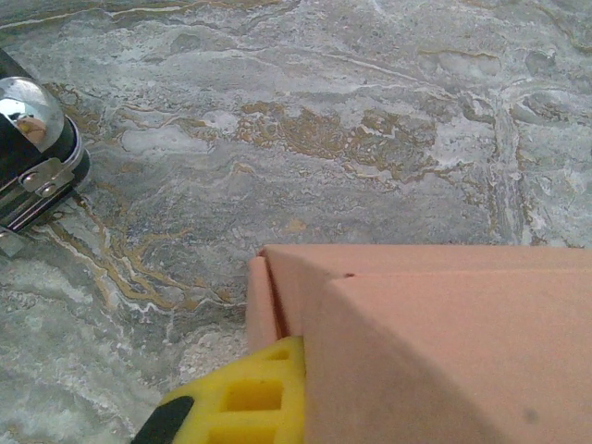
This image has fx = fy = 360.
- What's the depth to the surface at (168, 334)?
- 6.1 inches
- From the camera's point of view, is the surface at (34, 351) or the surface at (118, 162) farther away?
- the surface at (118, 162)
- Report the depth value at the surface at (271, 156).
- 7.4 inches
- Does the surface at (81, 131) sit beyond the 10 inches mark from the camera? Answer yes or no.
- no
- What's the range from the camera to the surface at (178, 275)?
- 6.4 inches
